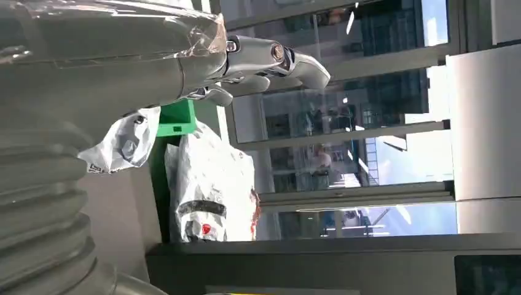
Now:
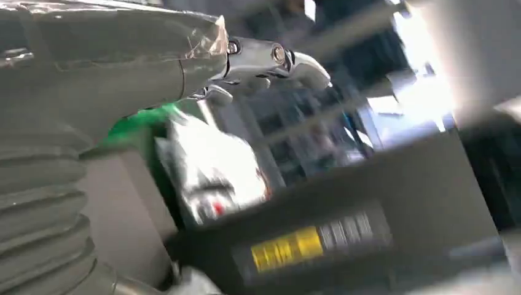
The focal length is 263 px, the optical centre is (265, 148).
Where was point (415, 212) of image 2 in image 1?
out of view
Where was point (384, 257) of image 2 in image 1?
out of view
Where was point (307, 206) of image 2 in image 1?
[290, 273]
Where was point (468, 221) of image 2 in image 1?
out of view
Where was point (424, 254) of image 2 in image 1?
out of view
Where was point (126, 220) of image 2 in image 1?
[118, 233]
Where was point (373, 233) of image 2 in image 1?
out of view
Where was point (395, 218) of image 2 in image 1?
out of view
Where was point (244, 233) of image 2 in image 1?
[225, 276]
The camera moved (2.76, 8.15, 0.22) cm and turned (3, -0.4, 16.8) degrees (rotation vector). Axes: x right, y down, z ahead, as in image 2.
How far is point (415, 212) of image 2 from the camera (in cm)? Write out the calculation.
In image 1: out of view, so can't triangulate
Estimated depth ≈ 27.5 cm
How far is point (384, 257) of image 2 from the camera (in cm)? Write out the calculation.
In image 1: out of view, so can't triangulate
Estimated depth ≈ 28.3 cm
